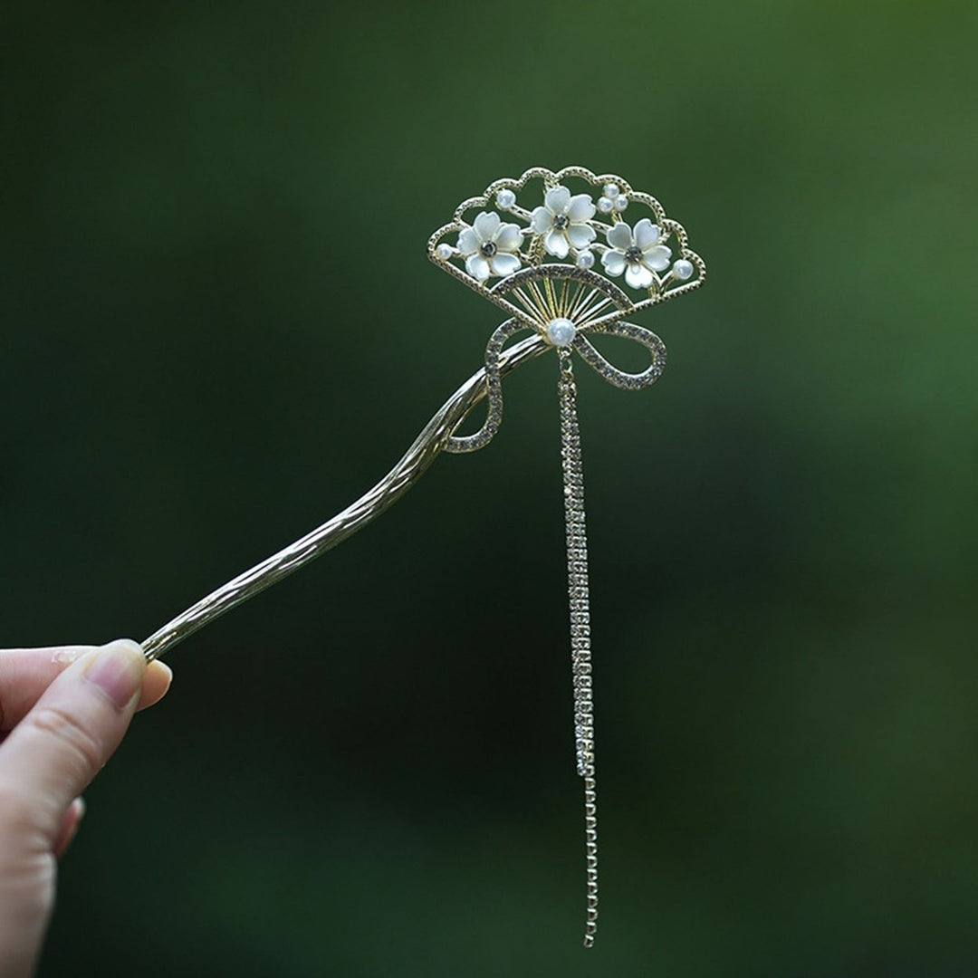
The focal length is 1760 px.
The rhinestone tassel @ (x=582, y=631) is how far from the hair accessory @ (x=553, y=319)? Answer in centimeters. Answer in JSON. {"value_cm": 6.0}
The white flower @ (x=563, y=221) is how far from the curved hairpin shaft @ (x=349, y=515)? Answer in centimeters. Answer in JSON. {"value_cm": 6.9}
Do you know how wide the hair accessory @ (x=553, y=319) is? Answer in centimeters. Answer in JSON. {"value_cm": 4.7}
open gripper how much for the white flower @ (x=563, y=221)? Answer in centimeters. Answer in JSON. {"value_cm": 1.3}
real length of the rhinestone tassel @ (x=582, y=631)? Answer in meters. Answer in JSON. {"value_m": 0.115}
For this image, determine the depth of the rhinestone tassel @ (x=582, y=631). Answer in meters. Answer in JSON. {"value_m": 0.338}
